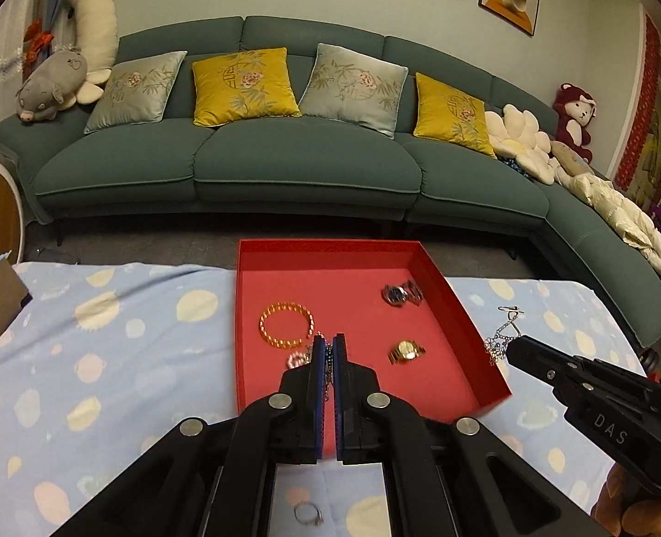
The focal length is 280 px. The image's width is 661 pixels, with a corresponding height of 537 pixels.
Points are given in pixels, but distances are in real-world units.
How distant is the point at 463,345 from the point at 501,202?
34.15 inches

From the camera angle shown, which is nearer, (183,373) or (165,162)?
(183,373)

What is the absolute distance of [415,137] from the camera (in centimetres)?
109.8

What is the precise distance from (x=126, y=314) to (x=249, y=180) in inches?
22.66

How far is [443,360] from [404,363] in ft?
0.163

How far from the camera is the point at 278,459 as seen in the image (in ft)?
0.213

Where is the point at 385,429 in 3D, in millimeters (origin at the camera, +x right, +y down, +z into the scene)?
(15, 45, 69)

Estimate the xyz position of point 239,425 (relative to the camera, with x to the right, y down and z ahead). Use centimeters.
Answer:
(-2.5, 4.2, 6.6)

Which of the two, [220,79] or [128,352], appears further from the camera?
[220,79]

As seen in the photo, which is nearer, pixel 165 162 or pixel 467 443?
pixel 467 443

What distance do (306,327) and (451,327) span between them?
0.168 meters

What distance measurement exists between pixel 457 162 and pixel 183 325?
101.6cm

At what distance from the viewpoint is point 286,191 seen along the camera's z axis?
794mm

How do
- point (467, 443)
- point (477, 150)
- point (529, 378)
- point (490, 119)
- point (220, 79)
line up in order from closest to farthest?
point (467, 443), point (529, 378), point (220, 79), point (477, 150), point (490, 119)

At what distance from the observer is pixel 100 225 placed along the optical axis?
3.147 feet

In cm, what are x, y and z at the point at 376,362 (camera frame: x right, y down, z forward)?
(4.8, 9.7, 28.3)

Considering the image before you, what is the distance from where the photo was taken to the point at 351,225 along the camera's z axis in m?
1.195

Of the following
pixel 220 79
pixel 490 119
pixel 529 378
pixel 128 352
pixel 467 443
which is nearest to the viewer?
pixel 467 443

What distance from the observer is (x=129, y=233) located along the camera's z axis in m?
0.955

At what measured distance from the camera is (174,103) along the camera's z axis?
0.945 metres

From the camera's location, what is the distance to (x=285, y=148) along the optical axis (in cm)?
79.3

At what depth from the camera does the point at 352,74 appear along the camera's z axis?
0.986 m

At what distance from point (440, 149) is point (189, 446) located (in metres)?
1.162
